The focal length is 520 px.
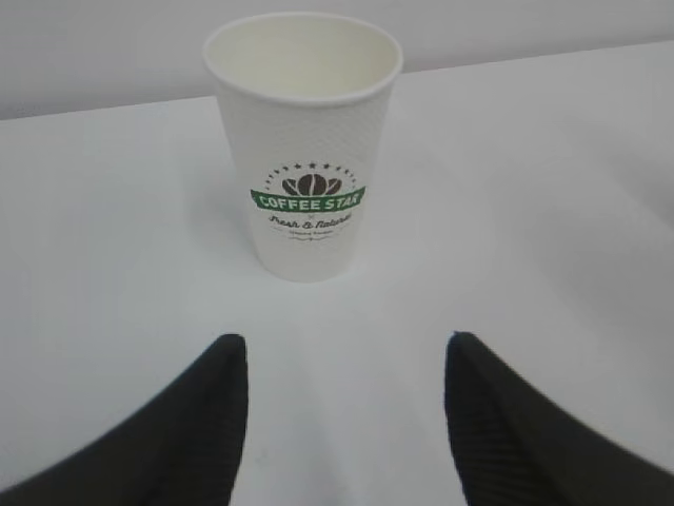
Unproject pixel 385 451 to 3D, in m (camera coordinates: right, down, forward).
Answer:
(0.020, 0.089, 0.214)

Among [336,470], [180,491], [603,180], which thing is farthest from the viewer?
[603,180]

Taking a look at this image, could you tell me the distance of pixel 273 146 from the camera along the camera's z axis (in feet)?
0.687

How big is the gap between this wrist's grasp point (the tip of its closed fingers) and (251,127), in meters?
0.119

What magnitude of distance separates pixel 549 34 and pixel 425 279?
37.4 cm

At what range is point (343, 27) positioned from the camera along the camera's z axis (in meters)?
0.249

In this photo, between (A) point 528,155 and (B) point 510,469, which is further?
(A) point 528,155

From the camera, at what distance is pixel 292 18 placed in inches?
9.77

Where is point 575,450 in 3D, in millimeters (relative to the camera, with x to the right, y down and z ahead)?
(33, 30, 73)

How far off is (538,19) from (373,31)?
13.80 inches

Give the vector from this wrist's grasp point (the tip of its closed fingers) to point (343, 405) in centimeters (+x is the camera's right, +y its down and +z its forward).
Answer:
(0.1, 4.3, 10.9)

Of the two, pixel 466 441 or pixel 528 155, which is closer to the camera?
pixel 466 441

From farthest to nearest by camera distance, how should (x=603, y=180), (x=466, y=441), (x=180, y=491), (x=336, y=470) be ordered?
(x=603, y=180)
(x=336, y=470)
(x=466, y=441)
(x=180, y=491)

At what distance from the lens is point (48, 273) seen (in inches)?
11.03

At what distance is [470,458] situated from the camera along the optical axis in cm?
10.2

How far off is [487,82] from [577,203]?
17.3 cm

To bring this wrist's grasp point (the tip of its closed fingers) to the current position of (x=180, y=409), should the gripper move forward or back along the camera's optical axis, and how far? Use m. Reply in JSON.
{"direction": "back", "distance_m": 0.035}

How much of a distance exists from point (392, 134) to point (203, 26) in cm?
17.1

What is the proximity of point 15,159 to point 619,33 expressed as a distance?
58.5cm

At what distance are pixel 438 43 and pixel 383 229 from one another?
261 millimetres

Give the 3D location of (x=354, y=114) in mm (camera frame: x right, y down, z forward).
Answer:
(7, -47, 201)

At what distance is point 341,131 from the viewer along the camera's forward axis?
205 millimetres

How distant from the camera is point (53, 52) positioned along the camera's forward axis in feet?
1.270

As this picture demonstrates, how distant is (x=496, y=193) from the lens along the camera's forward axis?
0.347m

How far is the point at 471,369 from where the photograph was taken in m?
0.099

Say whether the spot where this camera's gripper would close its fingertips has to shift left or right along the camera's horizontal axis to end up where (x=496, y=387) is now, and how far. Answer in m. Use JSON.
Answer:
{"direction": "right", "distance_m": 0.026}
